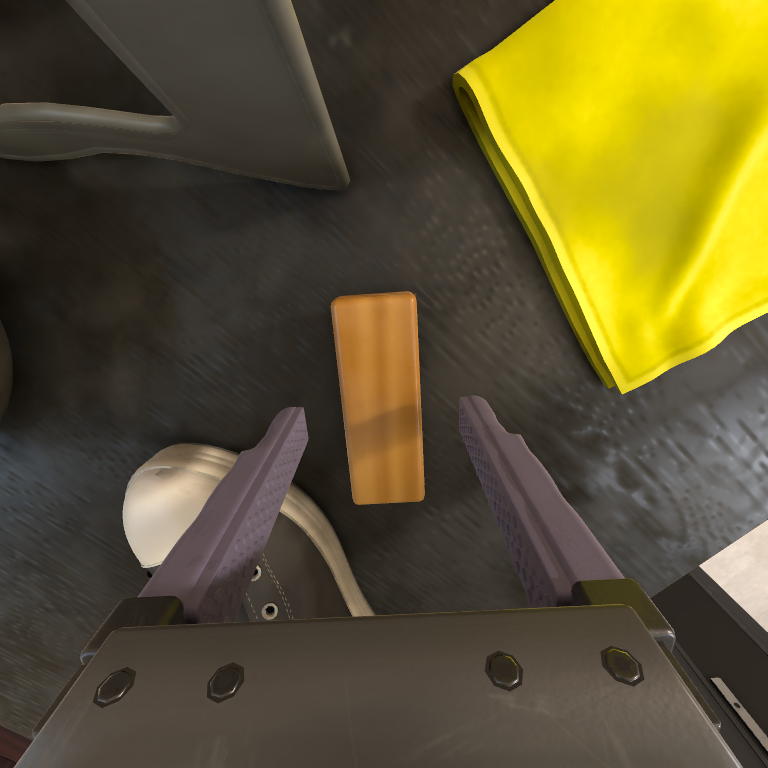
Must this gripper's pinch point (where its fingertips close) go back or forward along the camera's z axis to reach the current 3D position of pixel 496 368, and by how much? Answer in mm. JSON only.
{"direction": "forward", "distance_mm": 56}

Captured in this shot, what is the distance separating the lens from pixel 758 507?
9.94 inches

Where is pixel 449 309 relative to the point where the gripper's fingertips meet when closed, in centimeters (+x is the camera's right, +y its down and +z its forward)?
(3.9, -5.9, 4.5)

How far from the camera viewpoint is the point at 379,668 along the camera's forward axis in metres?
0.05

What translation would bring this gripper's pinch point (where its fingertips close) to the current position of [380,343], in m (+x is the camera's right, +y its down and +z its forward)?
(-0.001, -0.035, 0.006)

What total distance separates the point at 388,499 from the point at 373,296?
4.24 inches

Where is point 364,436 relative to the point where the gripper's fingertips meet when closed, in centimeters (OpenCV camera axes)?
(-0.9, 1.1, 2.1)

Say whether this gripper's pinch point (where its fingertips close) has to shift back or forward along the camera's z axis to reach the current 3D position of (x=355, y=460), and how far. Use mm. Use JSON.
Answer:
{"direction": "forward", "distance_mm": 25}

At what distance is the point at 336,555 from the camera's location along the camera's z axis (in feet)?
0.81

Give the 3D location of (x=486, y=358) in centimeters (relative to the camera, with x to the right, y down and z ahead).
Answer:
(6.2, -1.5, 22.1)

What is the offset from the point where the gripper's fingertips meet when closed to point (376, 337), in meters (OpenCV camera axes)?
(-0.003, -0.037, 0.005)

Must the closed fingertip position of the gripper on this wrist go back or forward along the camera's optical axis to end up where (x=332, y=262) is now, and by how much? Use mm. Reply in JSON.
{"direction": "forward", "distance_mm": 38}

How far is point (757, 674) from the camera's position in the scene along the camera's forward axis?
1.388ft

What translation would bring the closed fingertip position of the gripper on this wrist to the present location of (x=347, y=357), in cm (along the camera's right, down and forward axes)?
(-1.7, -2.8, 0.8)

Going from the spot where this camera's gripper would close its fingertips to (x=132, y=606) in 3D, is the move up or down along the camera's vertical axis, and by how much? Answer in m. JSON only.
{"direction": "down", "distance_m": 0.027}

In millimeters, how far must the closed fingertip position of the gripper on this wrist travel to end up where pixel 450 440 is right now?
86

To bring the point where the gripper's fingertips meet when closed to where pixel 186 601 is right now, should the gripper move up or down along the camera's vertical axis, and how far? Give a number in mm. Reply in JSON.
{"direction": "down", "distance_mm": 28}

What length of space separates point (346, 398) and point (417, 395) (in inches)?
1.38

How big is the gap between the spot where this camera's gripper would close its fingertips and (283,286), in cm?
10.0
